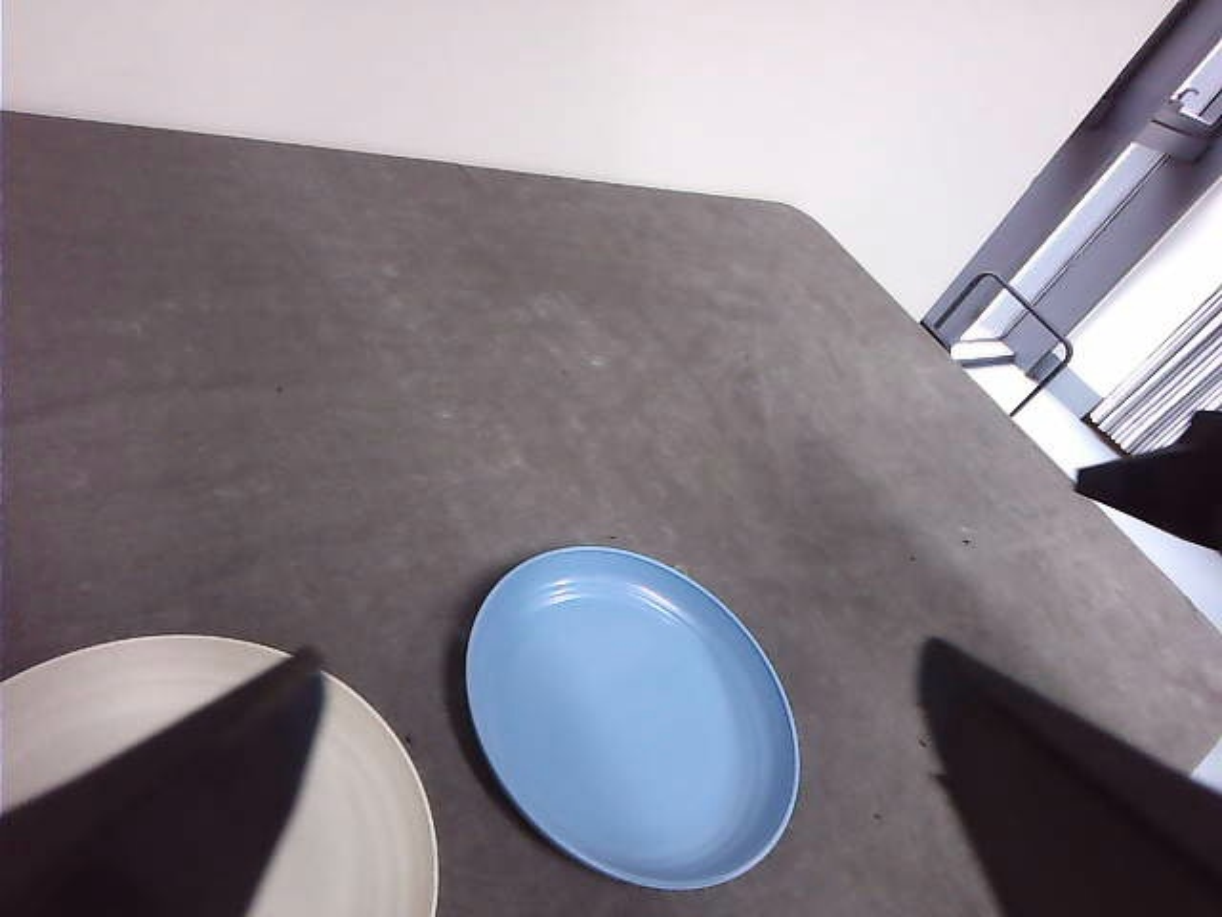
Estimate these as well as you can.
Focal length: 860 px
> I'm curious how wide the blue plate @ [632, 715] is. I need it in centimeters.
Around 19.7 centimeters across.
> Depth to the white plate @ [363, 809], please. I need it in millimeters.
About 385 millimeters from the camera.
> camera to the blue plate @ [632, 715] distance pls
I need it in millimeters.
It's roughly 483 millimeters from the lens.
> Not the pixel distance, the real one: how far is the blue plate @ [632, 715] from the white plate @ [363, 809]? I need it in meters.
Estimated: 0.155 meters.
